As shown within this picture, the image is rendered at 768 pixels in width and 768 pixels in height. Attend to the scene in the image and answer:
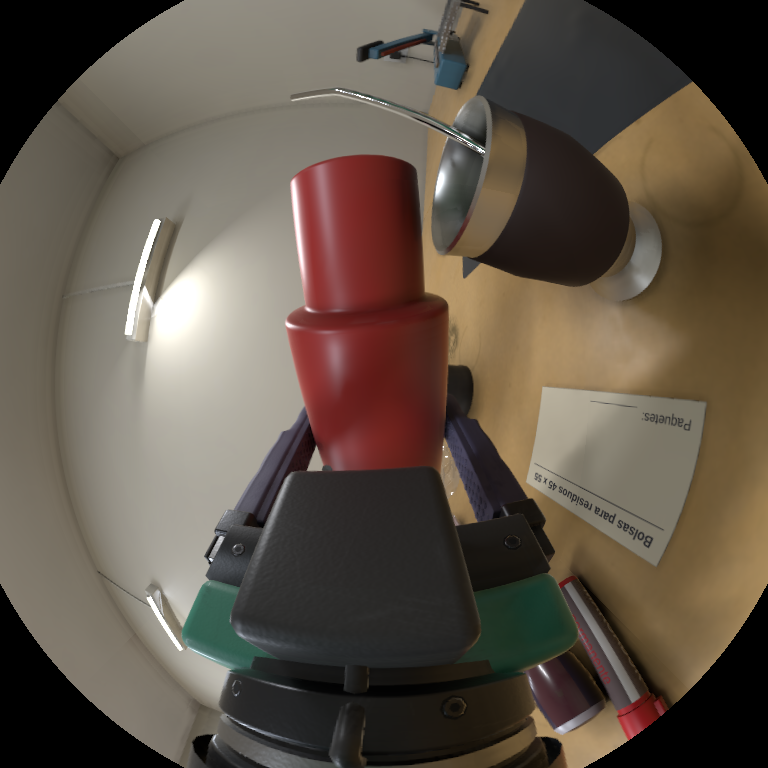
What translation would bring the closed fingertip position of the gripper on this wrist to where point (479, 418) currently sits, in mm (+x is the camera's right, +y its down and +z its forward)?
(110, 22, 110)

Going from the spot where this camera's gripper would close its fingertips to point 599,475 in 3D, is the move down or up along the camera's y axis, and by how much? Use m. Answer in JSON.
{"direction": "down", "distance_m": 0.034}

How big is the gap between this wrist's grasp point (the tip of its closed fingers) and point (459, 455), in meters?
0.068

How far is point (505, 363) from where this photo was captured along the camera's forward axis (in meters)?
0.233

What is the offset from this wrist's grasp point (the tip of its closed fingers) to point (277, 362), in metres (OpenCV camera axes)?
(-0.301, -0.078, 0.532)

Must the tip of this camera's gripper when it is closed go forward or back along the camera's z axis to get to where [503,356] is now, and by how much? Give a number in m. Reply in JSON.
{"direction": "forward", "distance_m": 0.070}

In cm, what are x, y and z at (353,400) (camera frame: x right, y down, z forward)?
(-1.2, 0.6, 9.8)

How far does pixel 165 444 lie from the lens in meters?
0.671

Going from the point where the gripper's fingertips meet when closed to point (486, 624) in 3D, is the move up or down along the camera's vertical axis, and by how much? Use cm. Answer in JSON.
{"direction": "down", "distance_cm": 2.7}

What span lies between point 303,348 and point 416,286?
0.165ft

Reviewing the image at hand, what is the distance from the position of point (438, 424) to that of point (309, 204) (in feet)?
0.360

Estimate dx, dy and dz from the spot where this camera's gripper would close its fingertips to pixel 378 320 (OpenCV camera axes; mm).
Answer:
(1, -38, -82)

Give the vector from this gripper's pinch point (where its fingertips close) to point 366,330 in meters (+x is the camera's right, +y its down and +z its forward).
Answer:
(-0.003, -0.034, -0.083)

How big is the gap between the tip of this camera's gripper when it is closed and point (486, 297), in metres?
0.206

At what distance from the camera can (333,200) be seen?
0.237 ft

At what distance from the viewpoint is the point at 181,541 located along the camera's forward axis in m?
0.684

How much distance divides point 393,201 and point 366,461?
107 mm

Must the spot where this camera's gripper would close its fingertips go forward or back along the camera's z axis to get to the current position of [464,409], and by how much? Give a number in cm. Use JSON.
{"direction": "forward", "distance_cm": 13.7}

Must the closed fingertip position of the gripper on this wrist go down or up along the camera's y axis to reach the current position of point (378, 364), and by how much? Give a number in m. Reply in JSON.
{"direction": "up", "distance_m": 0.024}

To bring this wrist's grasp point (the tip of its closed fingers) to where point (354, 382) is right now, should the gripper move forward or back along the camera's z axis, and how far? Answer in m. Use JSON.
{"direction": "back", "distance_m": 0.074}
